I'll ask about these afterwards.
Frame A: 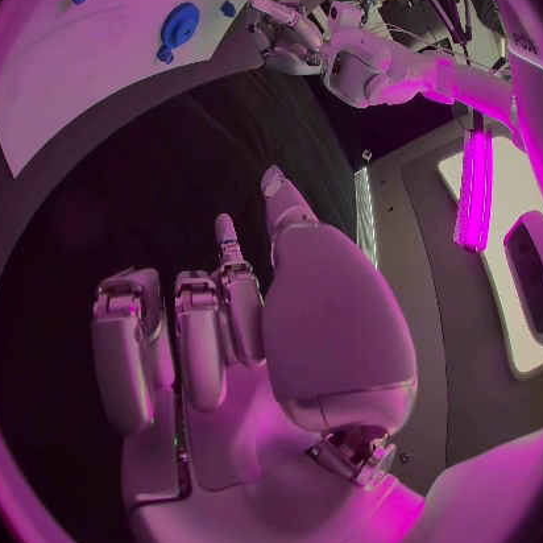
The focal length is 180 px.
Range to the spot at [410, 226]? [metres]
around 1.53 metres
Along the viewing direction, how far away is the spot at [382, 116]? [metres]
around 2.03 metres
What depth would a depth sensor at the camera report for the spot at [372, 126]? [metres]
around 2.18 metres
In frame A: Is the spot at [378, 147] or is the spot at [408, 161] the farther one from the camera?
the spot at [378, 147]
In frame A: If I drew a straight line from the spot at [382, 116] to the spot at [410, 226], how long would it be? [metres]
around 1.65 metres
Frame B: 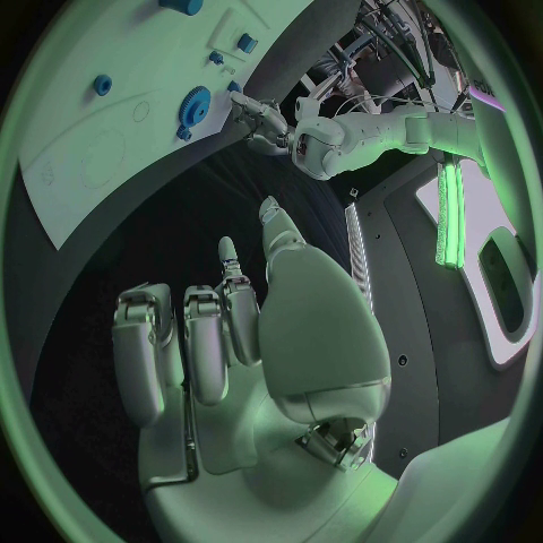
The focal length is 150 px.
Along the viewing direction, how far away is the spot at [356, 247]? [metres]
around 2.03 metres
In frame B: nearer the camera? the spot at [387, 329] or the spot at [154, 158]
the spot at [154, 158]
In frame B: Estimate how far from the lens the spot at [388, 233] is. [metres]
around 1.66 metres
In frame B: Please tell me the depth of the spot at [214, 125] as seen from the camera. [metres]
around 0.28 metres
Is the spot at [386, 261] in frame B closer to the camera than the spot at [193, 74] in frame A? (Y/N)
N
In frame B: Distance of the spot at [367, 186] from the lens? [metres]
around 2.45 metres
